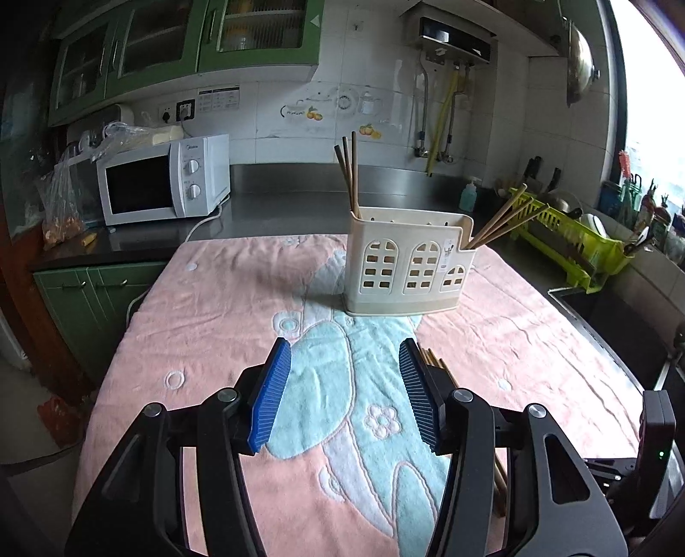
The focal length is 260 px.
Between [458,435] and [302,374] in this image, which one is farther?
[302,374]

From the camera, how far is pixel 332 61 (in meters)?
0.81

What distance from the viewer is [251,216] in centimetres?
75.2

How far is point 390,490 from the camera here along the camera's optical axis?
0.18 m

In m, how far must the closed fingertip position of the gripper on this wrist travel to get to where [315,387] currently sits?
0.17

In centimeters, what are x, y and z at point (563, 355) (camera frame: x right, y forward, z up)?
(36.6, 31.6, -13.1)

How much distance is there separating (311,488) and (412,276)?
288 mm

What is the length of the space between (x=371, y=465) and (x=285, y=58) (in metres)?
0.89

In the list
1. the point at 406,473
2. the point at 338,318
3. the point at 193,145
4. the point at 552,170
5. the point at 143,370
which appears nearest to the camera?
the point at 406,473

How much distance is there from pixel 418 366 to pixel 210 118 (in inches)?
45.61

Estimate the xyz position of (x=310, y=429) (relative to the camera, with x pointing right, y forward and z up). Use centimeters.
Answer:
(-3.4, 22.6, -14.8)

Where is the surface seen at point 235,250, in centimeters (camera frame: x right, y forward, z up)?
(-23.2, 52.2, 5.5)

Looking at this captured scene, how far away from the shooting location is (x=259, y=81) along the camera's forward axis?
797mm

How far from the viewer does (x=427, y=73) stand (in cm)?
88.7

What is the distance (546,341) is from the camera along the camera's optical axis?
346 mm

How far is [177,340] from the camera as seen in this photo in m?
0.29

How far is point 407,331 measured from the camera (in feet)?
1.17

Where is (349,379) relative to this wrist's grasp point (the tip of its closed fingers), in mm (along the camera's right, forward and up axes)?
(5, 154, -82)

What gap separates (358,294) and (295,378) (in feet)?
0.48

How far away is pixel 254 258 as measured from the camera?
0.50 metres

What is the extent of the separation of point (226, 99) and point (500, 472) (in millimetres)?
1278

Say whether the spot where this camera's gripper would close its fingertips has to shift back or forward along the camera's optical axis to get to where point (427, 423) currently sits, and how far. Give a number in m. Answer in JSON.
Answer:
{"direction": "back", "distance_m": 0.056}

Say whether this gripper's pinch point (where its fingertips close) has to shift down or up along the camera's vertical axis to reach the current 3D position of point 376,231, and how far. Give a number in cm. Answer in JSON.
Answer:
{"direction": "up", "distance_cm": 9.1}

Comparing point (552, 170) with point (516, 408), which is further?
point (552, 170)

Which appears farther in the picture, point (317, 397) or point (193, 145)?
point (193, 145)

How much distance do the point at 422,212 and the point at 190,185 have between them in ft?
2.14

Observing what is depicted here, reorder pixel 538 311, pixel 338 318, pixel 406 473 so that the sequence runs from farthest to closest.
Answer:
pixel 538 311 → pixel 338 318 → pixel 406 473
